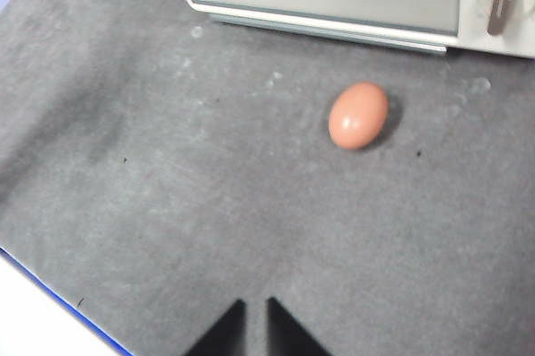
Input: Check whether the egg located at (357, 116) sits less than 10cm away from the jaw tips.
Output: no
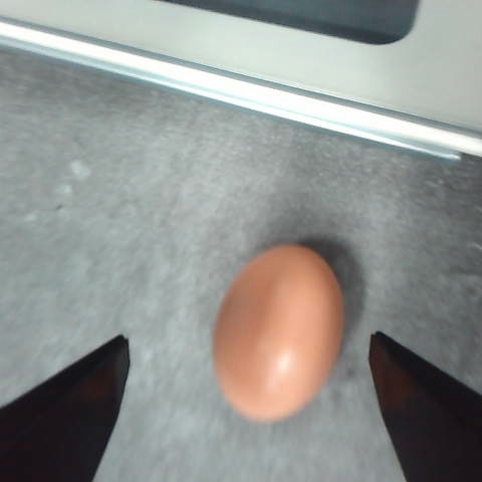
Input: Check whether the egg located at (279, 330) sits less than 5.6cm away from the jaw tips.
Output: yes
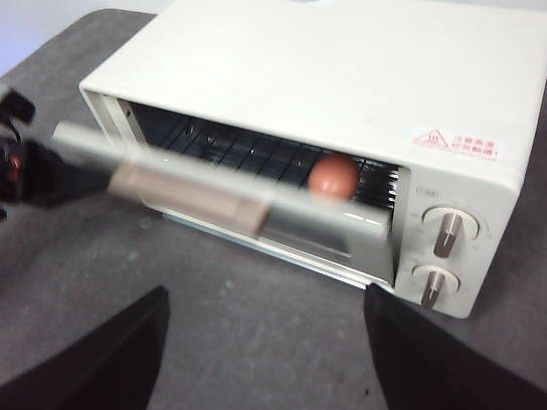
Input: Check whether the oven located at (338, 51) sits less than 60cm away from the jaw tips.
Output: yes
